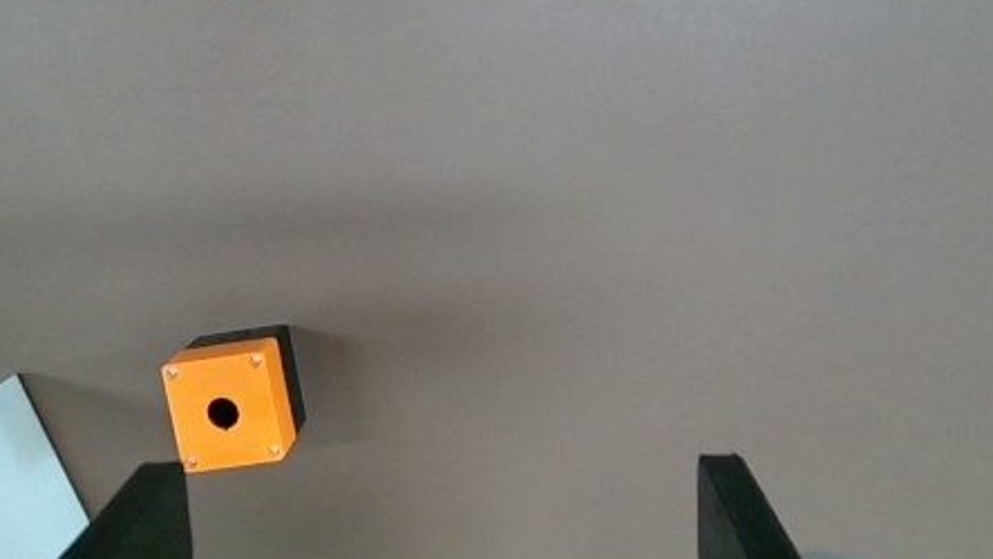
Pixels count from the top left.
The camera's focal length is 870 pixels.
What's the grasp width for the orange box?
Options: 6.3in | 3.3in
3.3in
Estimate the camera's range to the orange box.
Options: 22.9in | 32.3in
22.9in
